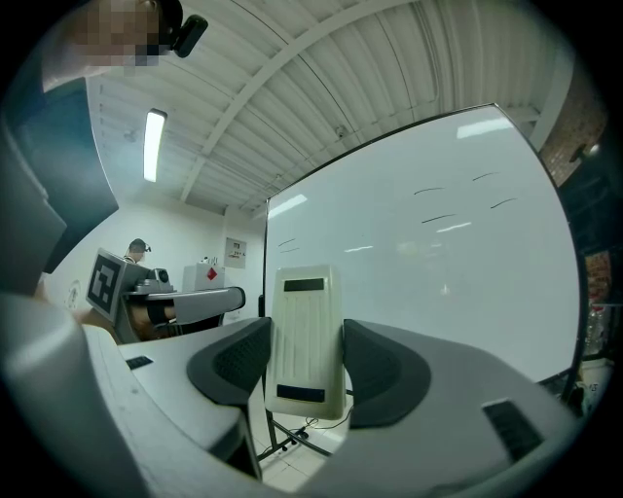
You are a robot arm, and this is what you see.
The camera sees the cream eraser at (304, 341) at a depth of 0.087 meters.
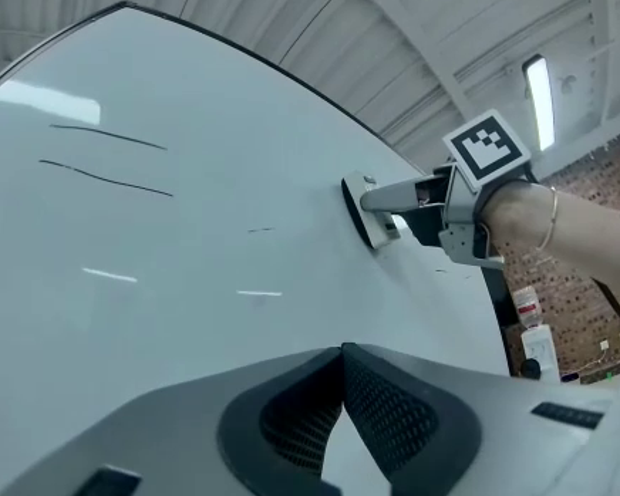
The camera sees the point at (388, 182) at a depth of 0.400 meters.
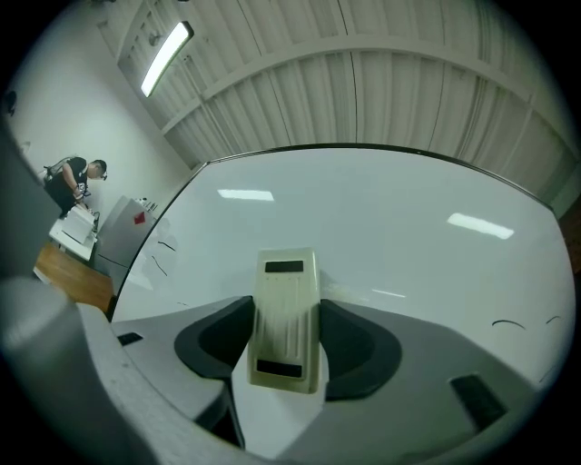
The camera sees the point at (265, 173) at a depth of 0.248 meters.
